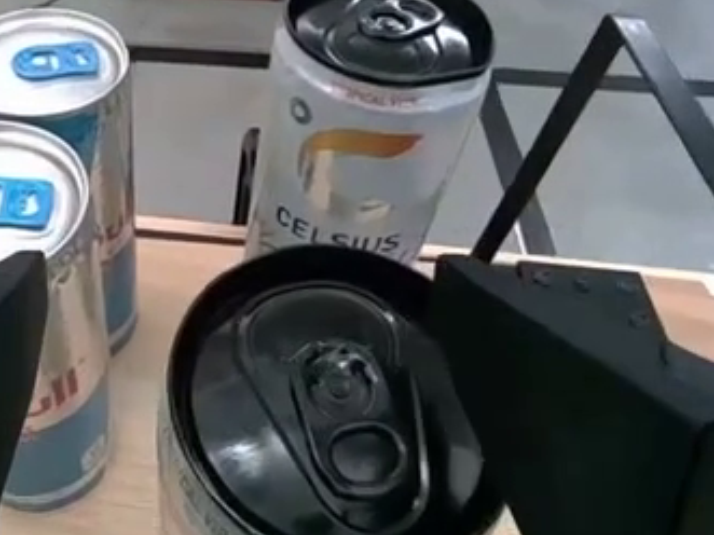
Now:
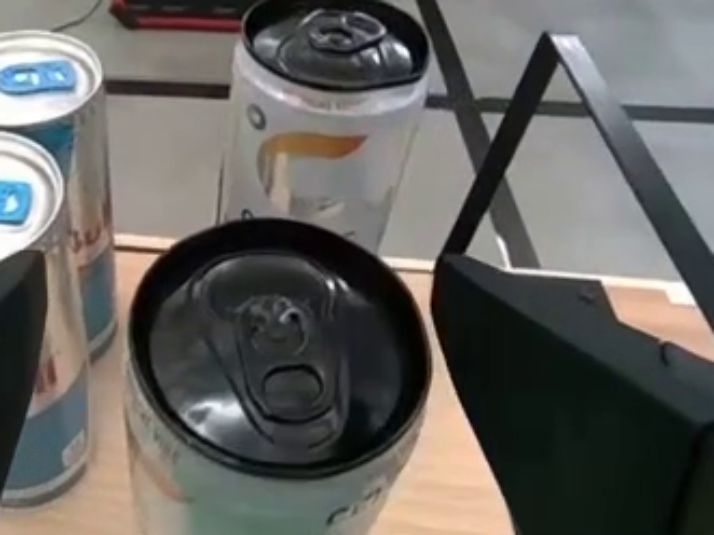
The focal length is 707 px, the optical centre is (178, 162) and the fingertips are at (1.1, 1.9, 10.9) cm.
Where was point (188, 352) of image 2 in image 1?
[236, 404]
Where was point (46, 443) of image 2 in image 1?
[63, 451]
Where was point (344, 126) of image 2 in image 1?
[397, 123]
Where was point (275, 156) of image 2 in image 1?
[317, 152]
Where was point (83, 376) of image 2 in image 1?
[104, 377]
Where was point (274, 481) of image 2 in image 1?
out of view
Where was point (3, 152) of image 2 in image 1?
[21, 145]
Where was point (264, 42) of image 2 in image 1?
[308, 27]
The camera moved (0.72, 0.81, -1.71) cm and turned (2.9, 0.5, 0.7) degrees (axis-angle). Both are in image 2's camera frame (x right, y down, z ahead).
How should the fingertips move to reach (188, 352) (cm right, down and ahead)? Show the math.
Match in image 1: (236, 404)
Lens distortion: small
With the camera's turn undone = (236, 404) rotated by (-2.9, -0.5, -0.7) degrees = (234, 444)
Shift in y = 444 - 352 = 92 px
Pixels from centre = 444 - 162 = 282 px
Depth = (focal length * move down - pixels from centre * move ahead) / shift = (707 * 0.81 - 282 * (-1.71)) / 92 = (572.67 - (-482.22)) / 92 = 1054.89 / 92 = 11.5 cm
Right of the camera = (x - centre x) * depth / focal length = (188 - 178) * 11.5 / 707 = 0.2 cm
Down from the camera = (y - centre y) * depth / focal length = (352 - 162) * 11.5 / 707 = 3.1 cm
Offset = (right, down, depth) - fingertips = (0.2, 3.1, 11.5) - (1.1, 1.9, 10.9) = (-0.9, 1.2, 0.6) cm
Between the fingers? maybe
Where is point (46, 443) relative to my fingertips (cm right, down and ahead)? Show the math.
Match in image 1: (63, 451)
Lens distortion: small
With the camera's turn undone = (63, 451) rotated by (-2.9, -0.5, -0.7) degrees = (58, 496)
Shift in y = 496 - 443 = 53 px
Pixels from centre = 496 - 162 = 334 px
Depth = (focal length * move down - pixels from centre * move ahead) / shift = (707 * 0.81 - 334 * (-1.71)) / 53 = (572.67 - (-571.14)) / 53 = 1143.81 / 53 = 21.6 cm
Right of the camera = (x - centre x) * depth / focal length = (46 - 178) * 21.6 / 707 = -4.0 cm
Down from the camera = (y - centre y) * depth / focal length = (443 - 162) * 21.6 / 707 = 8.6 cm
Offset = (right, down, depth) - fingertips = (-4.0, 8.6, 21.6) - (1.1, 1.9, 10.9) = (-5.1, 6.7, 10.7) cm
Between the fingers? no
